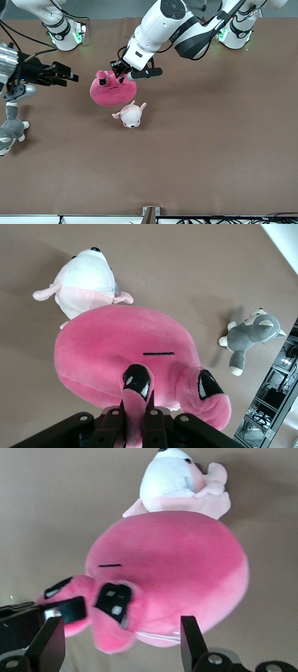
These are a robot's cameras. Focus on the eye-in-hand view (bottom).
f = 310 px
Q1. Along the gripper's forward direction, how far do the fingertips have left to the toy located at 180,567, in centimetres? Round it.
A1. 6 cm.

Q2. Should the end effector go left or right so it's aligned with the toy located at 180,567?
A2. Right.

